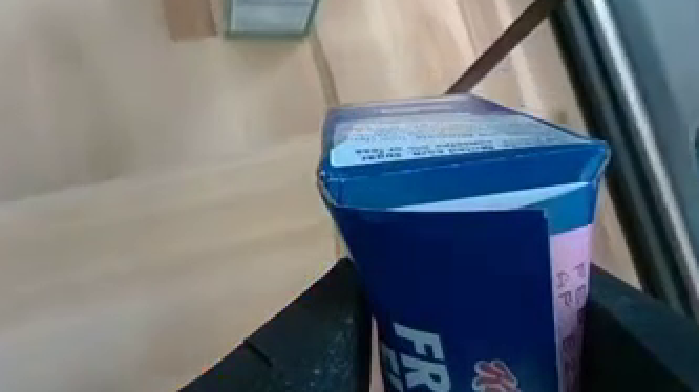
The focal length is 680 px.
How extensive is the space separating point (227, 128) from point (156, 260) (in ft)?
0.282

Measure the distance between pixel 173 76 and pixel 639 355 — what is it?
0.297 metres

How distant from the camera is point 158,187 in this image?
0.280 m

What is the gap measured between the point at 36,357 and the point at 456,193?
22.1cm

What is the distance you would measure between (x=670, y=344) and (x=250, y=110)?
28.7 centimetres

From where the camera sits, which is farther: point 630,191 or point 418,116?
point 630,191

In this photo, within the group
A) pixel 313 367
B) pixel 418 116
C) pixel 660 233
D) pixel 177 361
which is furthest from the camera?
pixel 660 233

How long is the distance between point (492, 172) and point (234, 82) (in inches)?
10.60

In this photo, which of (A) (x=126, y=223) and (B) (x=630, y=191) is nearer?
(A) (x=126, y=223)

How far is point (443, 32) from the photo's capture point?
37.1 cm

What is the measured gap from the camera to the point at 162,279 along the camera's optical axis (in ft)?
0.896

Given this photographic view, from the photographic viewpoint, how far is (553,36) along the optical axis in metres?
0.385

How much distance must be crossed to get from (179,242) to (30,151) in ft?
0.303

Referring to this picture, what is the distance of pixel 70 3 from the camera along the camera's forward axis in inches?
13.18

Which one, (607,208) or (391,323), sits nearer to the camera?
(391,323)

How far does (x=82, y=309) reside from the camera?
0.266 m

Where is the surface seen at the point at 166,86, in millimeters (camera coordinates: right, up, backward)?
(-86, 52, -335)

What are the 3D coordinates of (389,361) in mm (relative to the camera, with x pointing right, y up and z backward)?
(6, -22, -93)

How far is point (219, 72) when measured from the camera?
1.120 feet

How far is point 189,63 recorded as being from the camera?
34.0 centimetres

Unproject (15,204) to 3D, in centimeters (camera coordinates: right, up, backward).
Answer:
(-12.4, -0.3, -26.9)

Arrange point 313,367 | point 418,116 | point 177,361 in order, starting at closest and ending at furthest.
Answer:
point 313,367, point 418,116, point 177,361

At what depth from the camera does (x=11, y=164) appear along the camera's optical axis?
1.029 ft
